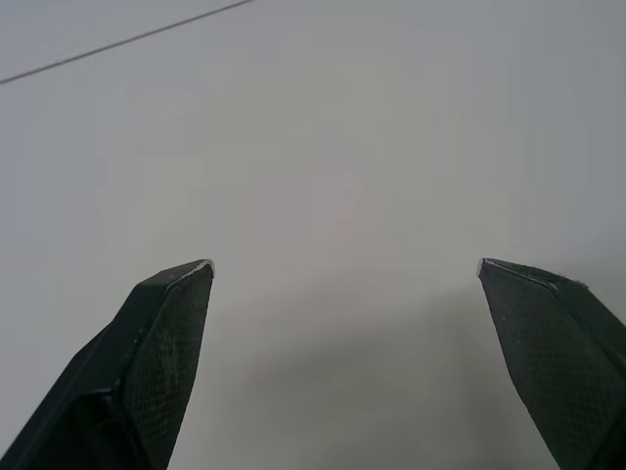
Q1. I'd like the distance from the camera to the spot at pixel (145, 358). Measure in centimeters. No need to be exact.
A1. 6 centimetres

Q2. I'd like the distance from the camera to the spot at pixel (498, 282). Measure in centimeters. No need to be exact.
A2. 9 centimetres

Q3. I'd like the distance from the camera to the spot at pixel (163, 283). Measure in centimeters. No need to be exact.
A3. 7 centimetres

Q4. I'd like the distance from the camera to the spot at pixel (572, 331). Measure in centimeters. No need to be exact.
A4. 6 centimetres

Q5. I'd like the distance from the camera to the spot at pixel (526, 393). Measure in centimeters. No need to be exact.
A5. 8 centimetres

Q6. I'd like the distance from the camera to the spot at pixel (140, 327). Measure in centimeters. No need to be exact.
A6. 6 centimetres

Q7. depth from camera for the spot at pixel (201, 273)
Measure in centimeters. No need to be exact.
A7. 9 centimetres

